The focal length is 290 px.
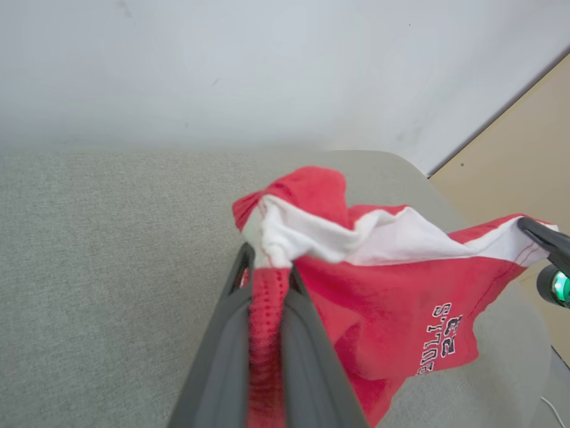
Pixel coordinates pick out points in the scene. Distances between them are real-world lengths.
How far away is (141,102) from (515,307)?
0.662 m

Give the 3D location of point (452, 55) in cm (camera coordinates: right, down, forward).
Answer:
(41.5, -39.5, 74.5)

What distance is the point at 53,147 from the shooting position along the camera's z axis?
42.1 cm

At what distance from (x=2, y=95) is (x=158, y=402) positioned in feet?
1.391

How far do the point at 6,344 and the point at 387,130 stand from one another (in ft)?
3.092

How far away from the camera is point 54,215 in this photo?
0.210 m

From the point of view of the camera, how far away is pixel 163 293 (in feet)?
0.691

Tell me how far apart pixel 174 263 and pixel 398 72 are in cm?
69.9

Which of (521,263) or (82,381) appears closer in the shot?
(82,381)

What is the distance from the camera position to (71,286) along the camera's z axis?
0.184m

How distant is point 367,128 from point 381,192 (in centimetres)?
40.1

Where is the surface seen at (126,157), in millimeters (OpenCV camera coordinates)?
(-166, -59, 291)

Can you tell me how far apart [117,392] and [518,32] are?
112.7 cm

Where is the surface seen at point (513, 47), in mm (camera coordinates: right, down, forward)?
(645, -469, 844)

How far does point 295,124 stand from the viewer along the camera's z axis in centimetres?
68.1

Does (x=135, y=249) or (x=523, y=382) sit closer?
(x=135, y=249)

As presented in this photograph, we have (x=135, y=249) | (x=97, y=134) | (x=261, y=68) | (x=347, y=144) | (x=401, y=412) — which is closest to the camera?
(x=135, y=249)

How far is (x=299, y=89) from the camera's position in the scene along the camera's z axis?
1.957 feet

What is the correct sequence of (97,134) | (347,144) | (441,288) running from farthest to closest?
(347,144), (97,134), (441,288)

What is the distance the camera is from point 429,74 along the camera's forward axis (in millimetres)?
769

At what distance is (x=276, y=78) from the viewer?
0.543 m

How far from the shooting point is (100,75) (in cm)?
37.5

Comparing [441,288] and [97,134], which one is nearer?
[441,288]
